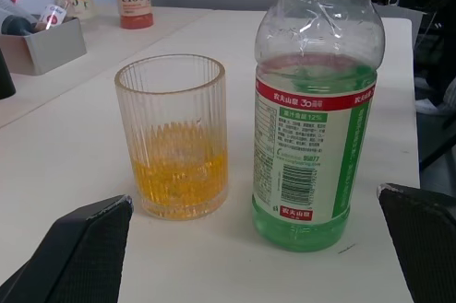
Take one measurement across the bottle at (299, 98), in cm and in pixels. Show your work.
True span ≈ 5.5 cm
Edges: (256, 97), (370, 100)
Span in the image = √((370 - 256)² + (100 - 97)²) = 114 px
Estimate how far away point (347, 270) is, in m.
0.199
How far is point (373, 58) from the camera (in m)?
0.166
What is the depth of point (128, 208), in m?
0.097
